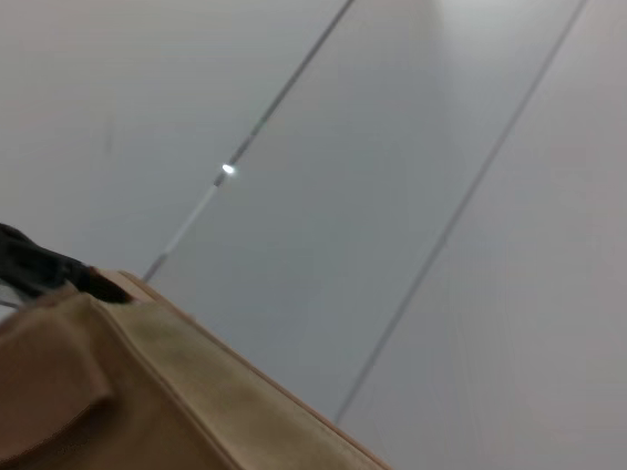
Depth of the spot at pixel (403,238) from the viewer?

725 millimeters

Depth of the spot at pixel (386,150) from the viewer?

795 millimeters

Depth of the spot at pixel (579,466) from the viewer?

551 millimeters

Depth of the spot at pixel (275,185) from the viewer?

840 millimeters

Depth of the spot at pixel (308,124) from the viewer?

859 millimeters

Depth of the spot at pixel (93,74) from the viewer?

801 millimeters

